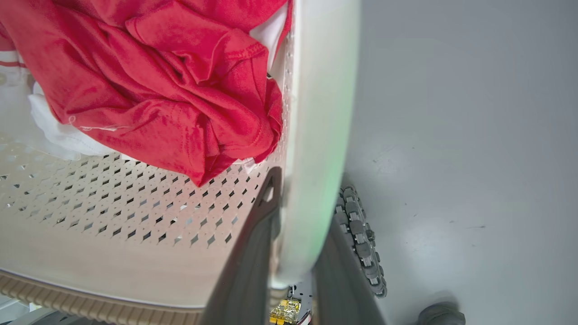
The 3D distance between point 138,29 and point 471,41 comes to 45.0 cm.
Of the two, point 170,193 and point 138,29, the one nearest the camera is point 138,29.
The depth of point 471,41 is 33.9 cm.
From the lens, point 62,263 is about 13.3 cm away.
